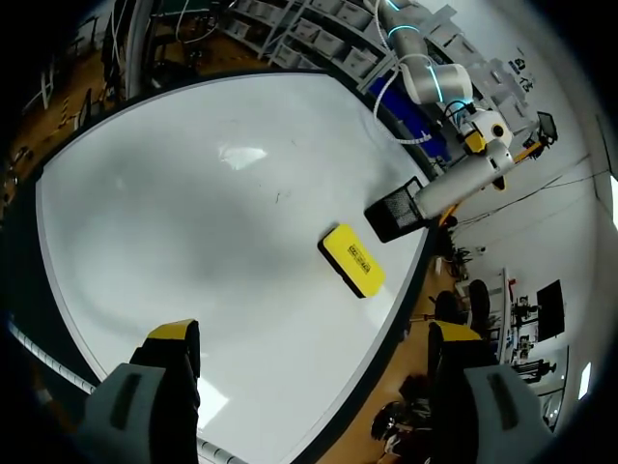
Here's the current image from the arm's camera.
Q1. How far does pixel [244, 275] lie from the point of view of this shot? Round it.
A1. 22cm

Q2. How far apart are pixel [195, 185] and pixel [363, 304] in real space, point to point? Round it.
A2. 29cm

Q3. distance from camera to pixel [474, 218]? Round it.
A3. 201cm

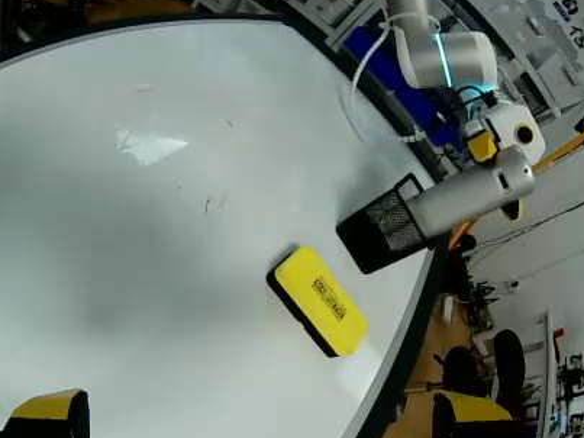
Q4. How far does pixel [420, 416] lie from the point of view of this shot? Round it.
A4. 141cm

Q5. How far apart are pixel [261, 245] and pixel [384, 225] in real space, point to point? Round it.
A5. 14cm

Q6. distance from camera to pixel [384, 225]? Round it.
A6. 33cm

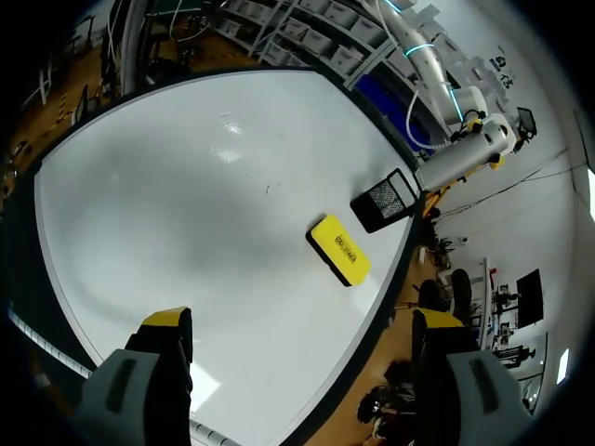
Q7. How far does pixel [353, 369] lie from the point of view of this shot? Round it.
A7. 25cm

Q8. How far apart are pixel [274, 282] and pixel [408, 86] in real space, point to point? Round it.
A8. 204cm

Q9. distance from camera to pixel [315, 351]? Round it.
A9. 23cm

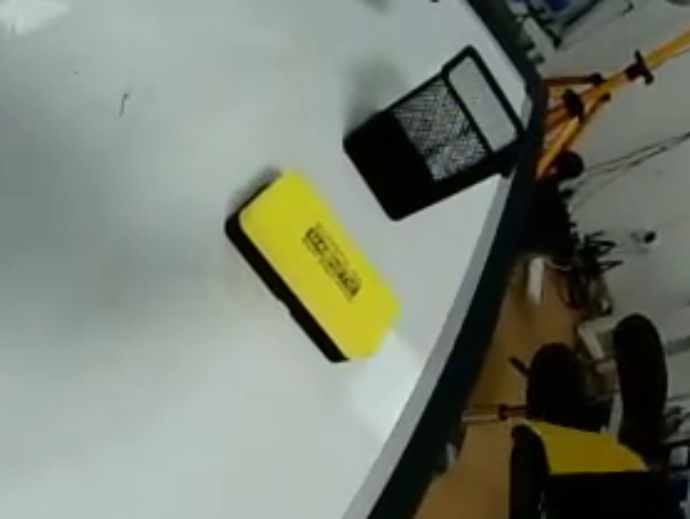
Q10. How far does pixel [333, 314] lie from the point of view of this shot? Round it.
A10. 28cm

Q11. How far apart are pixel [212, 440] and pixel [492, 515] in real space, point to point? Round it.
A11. 180cm

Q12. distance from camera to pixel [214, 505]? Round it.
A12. 23cm

